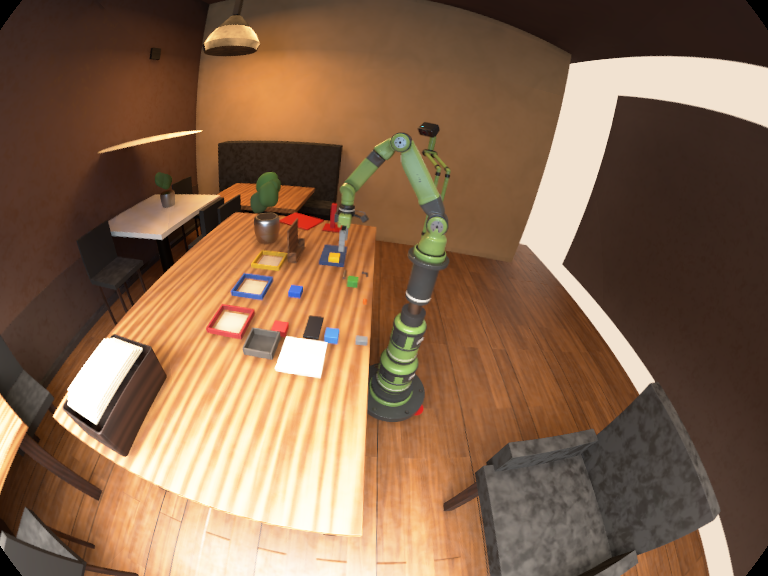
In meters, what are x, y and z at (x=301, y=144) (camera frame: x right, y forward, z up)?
(-0.838, 2.492, 1.458)

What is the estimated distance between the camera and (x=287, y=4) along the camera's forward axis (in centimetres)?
173.1

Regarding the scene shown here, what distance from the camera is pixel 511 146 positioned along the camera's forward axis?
2688mm

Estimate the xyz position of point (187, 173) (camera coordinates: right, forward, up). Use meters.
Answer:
(-2.374, 2.587, 1.383)

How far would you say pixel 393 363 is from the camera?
1386mm

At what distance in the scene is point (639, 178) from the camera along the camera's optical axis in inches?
89.26

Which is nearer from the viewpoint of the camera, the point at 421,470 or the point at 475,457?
the point at 421,470

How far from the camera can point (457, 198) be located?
3.08 meters

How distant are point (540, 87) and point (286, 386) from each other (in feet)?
11.88

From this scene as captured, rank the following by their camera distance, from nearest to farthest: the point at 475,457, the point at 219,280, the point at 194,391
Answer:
the point at 194,391
the point at 219,280
the point at 475,457

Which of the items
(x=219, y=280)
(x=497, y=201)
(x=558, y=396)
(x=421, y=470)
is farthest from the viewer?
(x=497, y=201)

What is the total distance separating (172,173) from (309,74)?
1851mm

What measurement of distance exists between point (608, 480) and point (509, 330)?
5.698 ft

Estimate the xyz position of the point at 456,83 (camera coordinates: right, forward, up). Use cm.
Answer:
(76.5, 232.3, 215.8)

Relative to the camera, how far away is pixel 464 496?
35.20 inches

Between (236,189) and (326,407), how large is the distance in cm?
251.5

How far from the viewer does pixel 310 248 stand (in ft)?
4.64

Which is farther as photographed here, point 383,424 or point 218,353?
point 383,424

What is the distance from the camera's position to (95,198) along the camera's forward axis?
4.267 ft

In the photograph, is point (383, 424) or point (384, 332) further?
point (384, 332)

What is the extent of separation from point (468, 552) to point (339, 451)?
1006 millimetres

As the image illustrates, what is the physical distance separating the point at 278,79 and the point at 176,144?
4.405 feet

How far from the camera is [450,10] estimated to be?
1.82m
